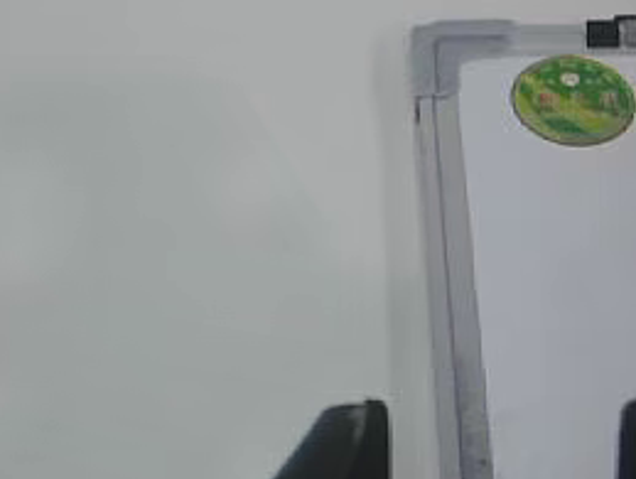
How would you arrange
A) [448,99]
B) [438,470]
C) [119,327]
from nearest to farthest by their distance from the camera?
1. [438,470]
2. [119,327]
3. [448,99]

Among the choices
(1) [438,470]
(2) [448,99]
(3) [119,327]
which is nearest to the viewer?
(1) [438,470]

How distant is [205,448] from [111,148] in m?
0.143

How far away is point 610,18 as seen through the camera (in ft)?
1.785

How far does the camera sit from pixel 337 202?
485mm

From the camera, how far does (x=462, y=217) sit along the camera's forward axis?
0.468 meters

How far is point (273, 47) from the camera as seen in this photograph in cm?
53.9

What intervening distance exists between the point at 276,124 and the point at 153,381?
0.128 m

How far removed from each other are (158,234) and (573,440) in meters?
0.178

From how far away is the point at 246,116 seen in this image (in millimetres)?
514

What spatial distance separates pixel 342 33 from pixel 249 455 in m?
0.208

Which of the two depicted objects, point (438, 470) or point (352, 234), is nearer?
point (438, 470)

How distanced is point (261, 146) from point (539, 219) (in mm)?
120

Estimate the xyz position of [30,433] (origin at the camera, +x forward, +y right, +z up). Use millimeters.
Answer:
(430, -95, -65)

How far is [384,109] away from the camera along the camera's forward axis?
51.5 cm

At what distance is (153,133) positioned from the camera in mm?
510

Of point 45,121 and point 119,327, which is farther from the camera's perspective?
point 45,121

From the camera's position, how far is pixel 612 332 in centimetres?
43.4

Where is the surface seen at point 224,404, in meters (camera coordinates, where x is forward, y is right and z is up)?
(0.433, -0.032, -0.057)

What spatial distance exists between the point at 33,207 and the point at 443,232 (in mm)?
159

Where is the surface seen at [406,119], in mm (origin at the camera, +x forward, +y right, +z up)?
(510, 37, 51)

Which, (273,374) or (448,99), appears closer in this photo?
(273,374)

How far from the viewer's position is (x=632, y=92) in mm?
504
